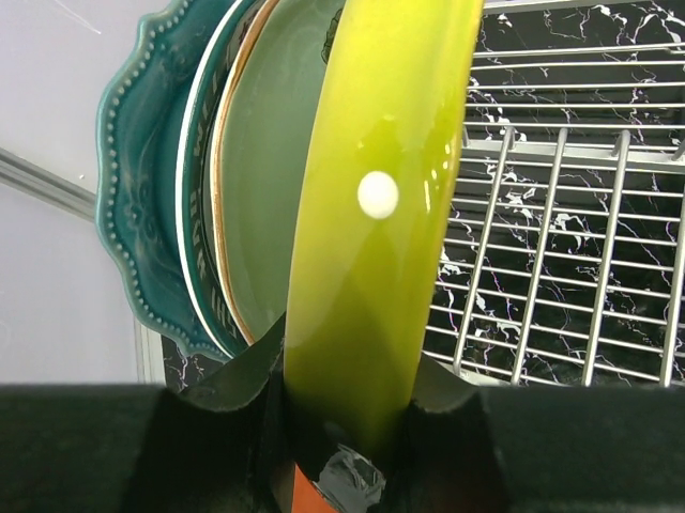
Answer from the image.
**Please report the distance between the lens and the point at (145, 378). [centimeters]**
58.8 centimeters

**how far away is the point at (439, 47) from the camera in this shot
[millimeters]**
71 millimeters

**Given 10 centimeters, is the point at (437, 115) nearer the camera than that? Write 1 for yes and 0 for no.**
1

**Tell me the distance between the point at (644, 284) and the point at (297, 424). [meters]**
0.424 meters

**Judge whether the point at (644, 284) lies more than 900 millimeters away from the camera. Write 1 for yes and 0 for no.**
0

